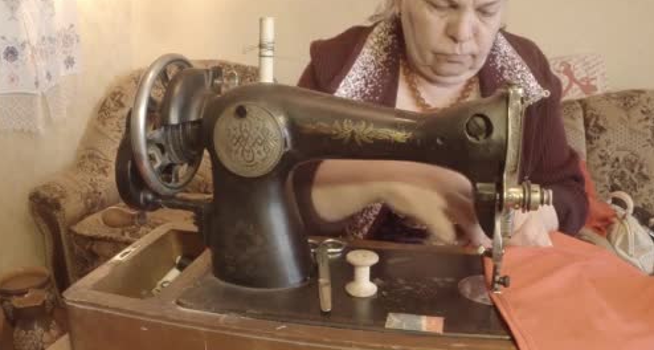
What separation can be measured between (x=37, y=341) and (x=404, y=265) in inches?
71.6

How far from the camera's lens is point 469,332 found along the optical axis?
0.72 m

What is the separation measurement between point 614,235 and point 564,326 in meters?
1.30

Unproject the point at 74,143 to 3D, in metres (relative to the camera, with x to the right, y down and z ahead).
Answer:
(-1.22, -0.15, 2.88)

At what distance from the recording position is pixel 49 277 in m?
2.37

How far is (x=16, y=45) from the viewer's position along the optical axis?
7.72 ft

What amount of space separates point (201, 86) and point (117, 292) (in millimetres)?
338

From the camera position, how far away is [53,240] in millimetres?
2434

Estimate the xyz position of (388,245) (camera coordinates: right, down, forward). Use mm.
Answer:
(105, 120, 985)

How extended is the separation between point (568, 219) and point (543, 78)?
1.02 feet

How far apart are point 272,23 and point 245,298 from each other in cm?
40

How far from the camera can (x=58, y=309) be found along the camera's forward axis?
101 inches

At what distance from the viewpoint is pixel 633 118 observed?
250cm

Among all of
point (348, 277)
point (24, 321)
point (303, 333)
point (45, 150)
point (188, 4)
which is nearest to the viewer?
point (303, 333)

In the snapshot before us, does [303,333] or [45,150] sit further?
[45,150]

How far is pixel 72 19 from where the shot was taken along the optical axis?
2.69 metres

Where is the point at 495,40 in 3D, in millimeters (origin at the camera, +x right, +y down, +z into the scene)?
(359, -286, 1218)

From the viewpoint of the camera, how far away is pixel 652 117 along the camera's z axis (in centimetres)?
250

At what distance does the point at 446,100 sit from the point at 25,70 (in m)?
1.90

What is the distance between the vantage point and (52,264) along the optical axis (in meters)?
2.52

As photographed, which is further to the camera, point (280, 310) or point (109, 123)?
point (109, 123)

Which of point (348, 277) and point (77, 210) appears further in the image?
point (77, 210)

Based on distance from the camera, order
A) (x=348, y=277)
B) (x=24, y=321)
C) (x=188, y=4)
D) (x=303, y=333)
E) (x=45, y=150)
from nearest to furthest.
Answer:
(x=303, y=333), (x=348, y=277), (x=24, y=321), (x=45, y=150), (x=188, y=4)
